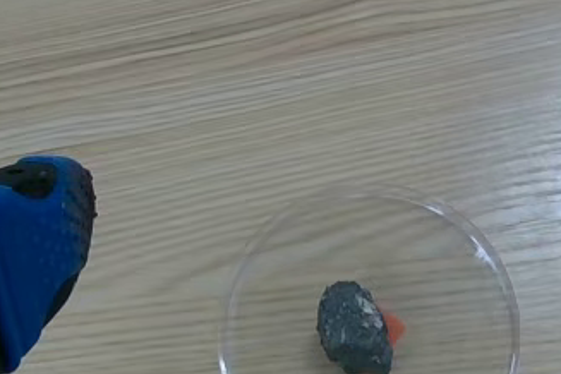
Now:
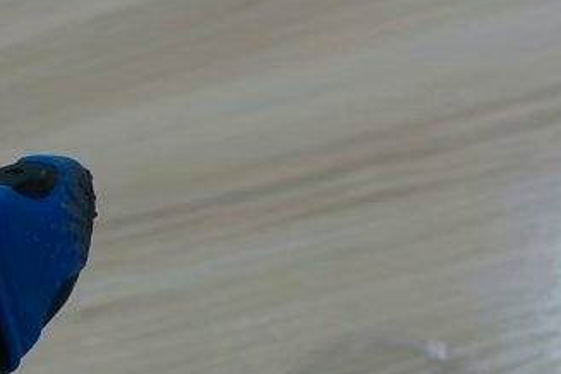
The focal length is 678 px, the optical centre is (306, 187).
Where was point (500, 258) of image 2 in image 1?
[507, 108]
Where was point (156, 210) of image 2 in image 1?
[119, 45]
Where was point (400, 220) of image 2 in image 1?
[397, 63]
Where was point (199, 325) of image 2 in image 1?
[166, 171]
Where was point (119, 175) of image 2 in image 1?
[76, 6]
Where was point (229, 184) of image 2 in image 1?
[202, 18]
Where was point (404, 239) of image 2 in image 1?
[400, 84]
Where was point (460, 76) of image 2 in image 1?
out of view
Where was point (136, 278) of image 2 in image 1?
[95, 120]
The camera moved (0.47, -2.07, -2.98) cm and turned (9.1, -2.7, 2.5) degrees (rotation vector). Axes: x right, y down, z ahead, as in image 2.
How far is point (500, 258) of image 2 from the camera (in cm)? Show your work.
Match in image 1: (507, 108)
Lens distortion: small
Without the rotation = (507, 108) rotated by (-9.1, 2.7, -2.5) degrees = (539, 206)
Parallax in y = 206 - 258 = -52 px
Pixels from centre = 206 - 187 = 19 px
Depth = (focal length * move down - pixels from centre * move ahead) / parallax = (678 * (-2.07) - 19 * (-2.98)) / (-52) = (-1403.46 - (-56.62)) / (-52) = -1346.84 / (-52) = 25.9 cm
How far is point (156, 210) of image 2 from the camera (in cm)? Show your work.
Match in image 1: (119, 45)
Lens distortion: small
Without the rotation = (119, 45) rotated by (-9.1, 2.7, -2.5) degrees = (153, 163)
Parallax in y = 163 - 210 = -47 px
Pixels from centre = 163 - 187 = -24 px
Depth = (focal length * move down - pixels from centre * move ahead) / parallax = (678 * (-2.07) - (-24) * (-2.98)) / (-47) = (-1403.46 - 71.52) / (-47) = -1474.98 / (-47) = 31.4 cm
